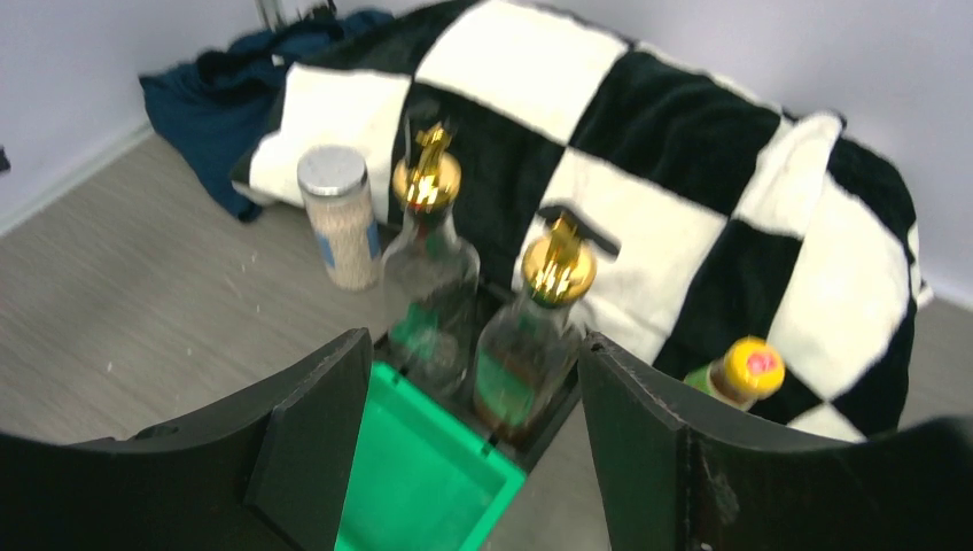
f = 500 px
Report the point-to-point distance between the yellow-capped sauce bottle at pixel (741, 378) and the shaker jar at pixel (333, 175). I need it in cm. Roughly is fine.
About 33 centimeters, straight-line.

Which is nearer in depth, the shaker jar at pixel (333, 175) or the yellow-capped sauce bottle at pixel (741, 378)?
The yellow-capped sauce bottle, by the look of it.

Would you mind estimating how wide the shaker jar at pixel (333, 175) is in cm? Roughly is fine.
It's about 5 centimeters across.

